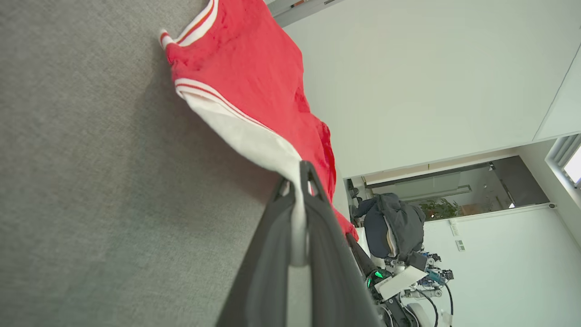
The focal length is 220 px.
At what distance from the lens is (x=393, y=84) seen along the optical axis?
794mm

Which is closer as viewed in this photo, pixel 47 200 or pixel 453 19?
pixel 47 200

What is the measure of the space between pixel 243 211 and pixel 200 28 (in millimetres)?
185

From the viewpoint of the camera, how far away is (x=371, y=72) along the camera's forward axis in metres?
0.782

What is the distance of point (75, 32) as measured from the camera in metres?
0.123

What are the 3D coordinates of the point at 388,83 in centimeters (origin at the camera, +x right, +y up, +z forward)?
(35.6, 26.3, 79.7)

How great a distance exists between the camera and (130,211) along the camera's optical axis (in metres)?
0.140

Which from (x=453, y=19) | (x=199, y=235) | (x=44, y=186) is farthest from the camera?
(x=453, y=19)

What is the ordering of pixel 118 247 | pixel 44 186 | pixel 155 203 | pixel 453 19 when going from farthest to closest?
1. pixel 453 19
2. pixel 155 203
3. pixel 118 247
4. pixel 44 186

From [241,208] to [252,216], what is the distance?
21 mm

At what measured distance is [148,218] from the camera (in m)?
0.149

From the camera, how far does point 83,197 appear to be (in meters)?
0.119

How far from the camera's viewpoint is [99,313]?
0.122 meters

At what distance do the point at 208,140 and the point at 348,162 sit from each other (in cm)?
106.9

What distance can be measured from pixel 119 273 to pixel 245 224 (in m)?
0.117

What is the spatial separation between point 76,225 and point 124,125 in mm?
64

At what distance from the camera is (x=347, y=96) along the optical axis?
871 mm

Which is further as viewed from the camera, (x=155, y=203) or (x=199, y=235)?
(x=199, y=235)

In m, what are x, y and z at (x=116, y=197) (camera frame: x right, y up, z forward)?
(-0.106, -0.025, 0.133)

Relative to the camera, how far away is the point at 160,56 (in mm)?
172

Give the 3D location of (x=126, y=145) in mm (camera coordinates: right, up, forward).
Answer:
(-106, 7, 141)

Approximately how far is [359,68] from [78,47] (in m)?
0.786

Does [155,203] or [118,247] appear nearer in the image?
[118,247]
